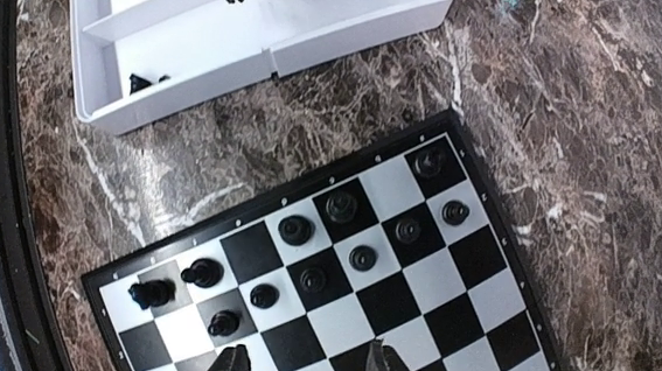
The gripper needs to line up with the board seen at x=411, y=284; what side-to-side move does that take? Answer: 6.2 cm right.
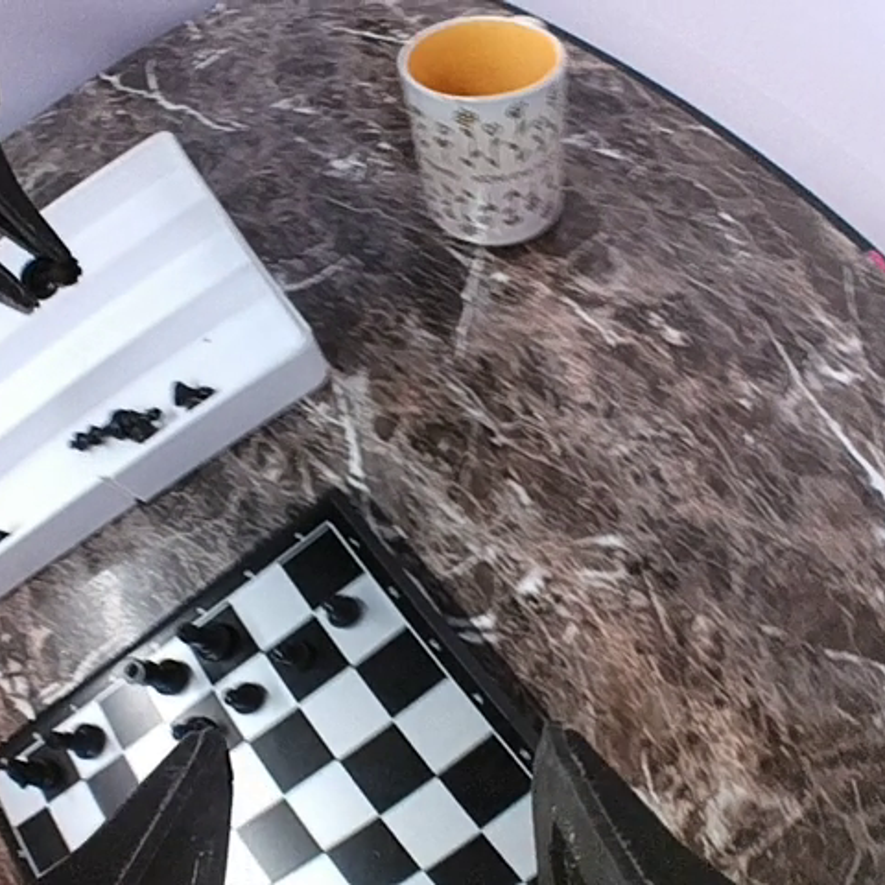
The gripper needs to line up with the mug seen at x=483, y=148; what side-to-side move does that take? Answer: 5.3 cm right.
